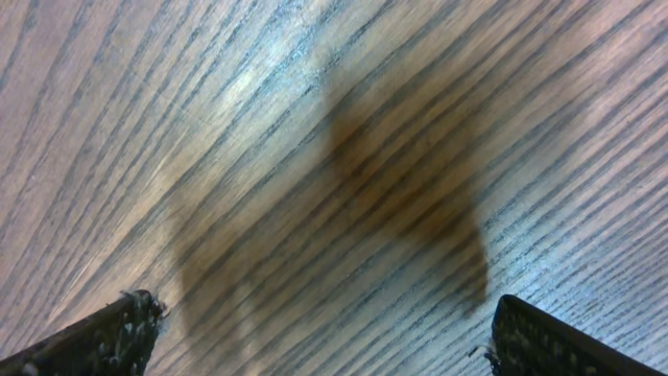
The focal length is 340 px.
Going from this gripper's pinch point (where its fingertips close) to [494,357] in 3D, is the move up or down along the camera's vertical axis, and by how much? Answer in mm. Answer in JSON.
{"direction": "down", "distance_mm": 20}

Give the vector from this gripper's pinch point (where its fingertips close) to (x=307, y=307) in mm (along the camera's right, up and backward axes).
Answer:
(-8, -5, -16)

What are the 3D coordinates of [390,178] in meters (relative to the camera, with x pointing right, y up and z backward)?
(0.017, 0.002, -0.096)

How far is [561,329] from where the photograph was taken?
0.072 metres

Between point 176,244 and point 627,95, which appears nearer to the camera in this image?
point 627,95

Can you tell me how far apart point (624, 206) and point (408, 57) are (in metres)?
0.072

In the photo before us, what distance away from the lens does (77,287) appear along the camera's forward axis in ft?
0.391

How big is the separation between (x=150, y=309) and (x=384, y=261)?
0.216ft

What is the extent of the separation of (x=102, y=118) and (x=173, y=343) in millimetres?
80

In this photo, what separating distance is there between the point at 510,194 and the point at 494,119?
0.022m

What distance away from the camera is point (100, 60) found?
9.6cm

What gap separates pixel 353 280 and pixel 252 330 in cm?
4.1

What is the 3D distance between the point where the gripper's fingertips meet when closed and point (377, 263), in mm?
20

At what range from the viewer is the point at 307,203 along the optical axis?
101mm

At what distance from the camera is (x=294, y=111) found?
0.310ft

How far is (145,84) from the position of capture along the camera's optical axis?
0.097m

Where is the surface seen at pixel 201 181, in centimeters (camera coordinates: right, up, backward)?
(-3.9, 0.2, -10.3)

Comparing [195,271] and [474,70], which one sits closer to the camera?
[474,70]

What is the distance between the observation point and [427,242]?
0.100 metres

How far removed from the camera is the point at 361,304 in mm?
108

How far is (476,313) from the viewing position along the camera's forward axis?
0.105m

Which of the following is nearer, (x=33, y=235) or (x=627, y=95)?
(x=627, y=95)

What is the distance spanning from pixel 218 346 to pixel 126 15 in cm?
10.8

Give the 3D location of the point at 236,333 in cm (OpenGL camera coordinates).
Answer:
(-3.3, -5.1, -11.7)

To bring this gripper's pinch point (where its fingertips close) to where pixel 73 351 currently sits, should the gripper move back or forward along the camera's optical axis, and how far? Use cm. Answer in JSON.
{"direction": "back", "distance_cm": 3.0}
